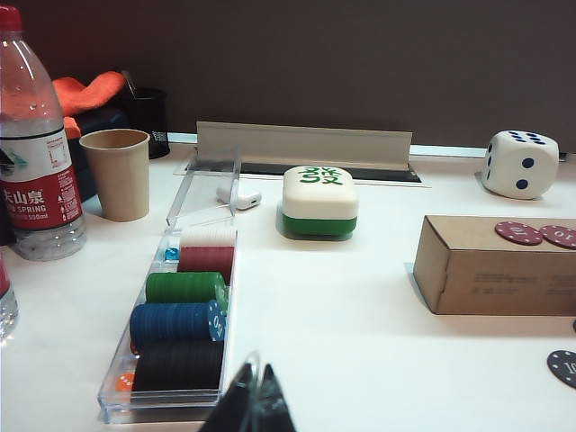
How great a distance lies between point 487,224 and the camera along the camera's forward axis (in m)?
0.376

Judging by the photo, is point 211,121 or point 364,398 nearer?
point 364,398

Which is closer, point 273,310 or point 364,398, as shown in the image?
point 364,398

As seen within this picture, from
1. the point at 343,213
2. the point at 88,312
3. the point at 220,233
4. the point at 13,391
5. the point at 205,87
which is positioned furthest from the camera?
the point at 205,87

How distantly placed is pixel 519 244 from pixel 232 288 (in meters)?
0.252

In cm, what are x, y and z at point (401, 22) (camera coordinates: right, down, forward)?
(16.7, -30.7, 64.6)

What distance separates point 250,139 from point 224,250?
0.367 meters

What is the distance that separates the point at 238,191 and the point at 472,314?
1.022 feet

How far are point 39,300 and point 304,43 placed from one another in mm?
526

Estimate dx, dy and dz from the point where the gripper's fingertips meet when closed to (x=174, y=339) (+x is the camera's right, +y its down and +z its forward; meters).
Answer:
(-0.073, 0.045, 0.182)

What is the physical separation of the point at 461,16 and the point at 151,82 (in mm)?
515

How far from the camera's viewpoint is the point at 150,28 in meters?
0.659

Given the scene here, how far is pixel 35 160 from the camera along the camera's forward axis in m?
0.362

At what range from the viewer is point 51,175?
14.81 inches

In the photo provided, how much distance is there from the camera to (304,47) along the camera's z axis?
2.190ft

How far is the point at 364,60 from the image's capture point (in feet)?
2.218

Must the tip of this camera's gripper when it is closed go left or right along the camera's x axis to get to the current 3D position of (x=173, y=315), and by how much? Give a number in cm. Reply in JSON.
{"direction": "left", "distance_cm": 7.6}

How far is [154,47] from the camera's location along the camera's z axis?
67.3 cm

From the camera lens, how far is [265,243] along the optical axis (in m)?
0.457

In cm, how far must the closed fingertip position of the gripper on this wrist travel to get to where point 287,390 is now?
20.7

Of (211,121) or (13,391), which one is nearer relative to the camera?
(13,391)

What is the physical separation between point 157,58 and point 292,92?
0.230 meters

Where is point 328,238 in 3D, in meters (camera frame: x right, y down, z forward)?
(0.038, 0.025, 0.473)

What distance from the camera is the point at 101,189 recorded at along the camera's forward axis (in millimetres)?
466

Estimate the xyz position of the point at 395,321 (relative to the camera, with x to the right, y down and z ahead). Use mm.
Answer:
(86, 90, 352)

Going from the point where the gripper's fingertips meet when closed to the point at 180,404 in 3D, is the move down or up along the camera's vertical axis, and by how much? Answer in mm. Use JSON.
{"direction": "down", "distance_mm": 77}

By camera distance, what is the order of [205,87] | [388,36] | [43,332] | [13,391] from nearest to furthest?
[13,391] → [43,332] → [388,36] → [205,87]
